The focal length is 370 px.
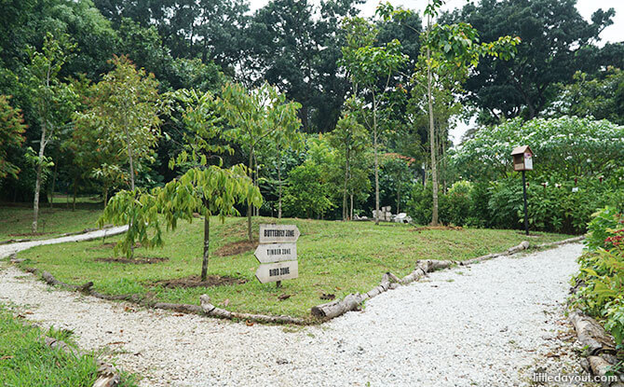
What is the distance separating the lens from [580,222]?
30.6 feet

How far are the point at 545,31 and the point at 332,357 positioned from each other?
29.1 m

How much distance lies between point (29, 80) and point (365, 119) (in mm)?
12541

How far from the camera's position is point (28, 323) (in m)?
3.54

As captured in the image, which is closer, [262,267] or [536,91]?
[262,267]

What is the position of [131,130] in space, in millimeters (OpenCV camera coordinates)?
(-4569, -1606, 9445)

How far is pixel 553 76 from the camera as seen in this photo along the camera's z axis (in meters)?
24.7

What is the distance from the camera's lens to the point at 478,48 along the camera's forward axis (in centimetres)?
997

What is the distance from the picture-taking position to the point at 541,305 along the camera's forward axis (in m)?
4.01

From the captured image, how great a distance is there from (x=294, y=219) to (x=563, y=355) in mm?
9632

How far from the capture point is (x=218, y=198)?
481cm

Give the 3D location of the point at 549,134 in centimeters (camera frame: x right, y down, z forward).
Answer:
(731, -180, 1145)

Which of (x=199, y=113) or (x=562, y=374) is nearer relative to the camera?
(x=562, y=374)

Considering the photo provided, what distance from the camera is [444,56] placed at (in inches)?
383

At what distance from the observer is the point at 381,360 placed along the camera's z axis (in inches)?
107

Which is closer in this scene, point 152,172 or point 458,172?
point 458,172

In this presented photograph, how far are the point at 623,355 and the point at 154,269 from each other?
6.57 meters

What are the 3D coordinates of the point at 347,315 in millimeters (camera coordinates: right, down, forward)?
(366, 1246, 3805)

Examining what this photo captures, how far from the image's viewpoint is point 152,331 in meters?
3.38

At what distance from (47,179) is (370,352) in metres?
19.9

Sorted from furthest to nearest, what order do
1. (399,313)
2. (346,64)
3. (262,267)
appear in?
(346,64), (262,267), (399,313)

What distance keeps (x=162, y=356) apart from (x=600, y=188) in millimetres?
11083

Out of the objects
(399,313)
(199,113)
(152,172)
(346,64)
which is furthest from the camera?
(152,172)
